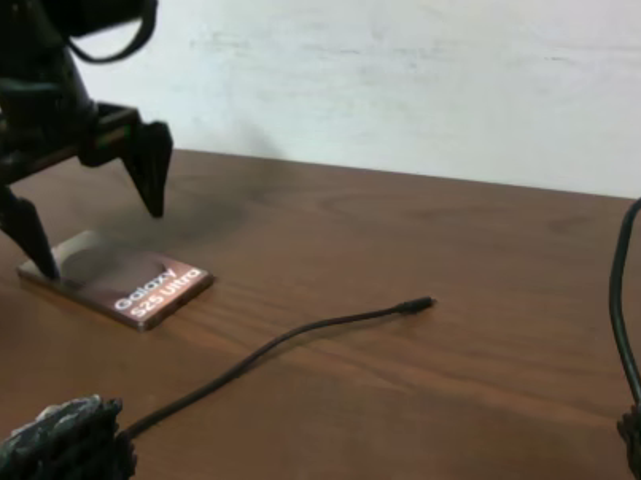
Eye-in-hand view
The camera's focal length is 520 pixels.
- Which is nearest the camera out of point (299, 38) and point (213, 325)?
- Point (213, 325).
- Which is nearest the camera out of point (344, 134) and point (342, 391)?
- Point (342, 391).
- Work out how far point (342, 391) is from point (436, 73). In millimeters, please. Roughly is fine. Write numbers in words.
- Three hundred seventy-one millimetres.
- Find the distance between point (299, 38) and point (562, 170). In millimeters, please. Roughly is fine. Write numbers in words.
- Three hundred twenty-six millimetres.
